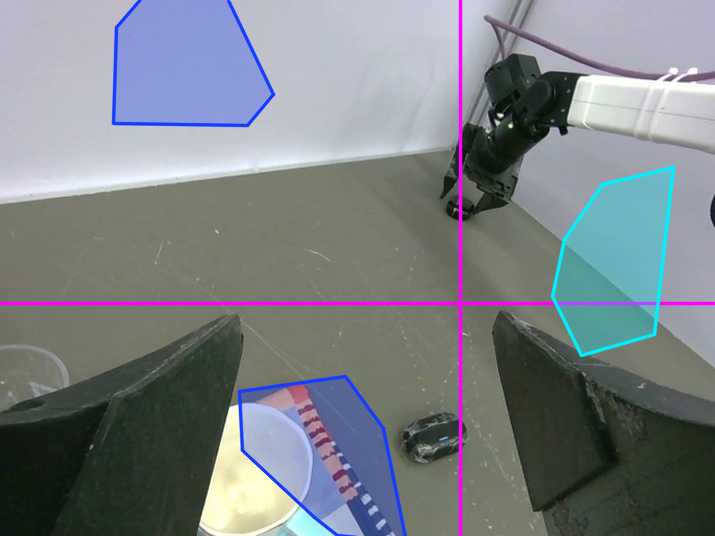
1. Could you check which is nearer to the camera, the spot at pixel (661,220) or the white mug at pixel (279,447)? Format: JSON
{"value": "white mug at pixel (279,447)"}
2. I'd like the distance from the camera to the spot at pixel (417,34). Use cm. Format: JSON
{"value_cm": 72.3}
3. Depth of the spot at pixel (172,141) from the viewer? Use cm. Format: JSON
{"value_cm": 62.1}
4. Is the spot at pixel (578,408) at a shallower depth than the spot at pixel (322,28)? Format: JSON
{"value": true}
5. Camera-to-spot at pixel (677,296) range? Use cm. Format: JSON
{"value_cm": 69.1}
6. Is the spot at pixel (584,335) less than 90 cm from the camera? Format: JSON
{"value": true}
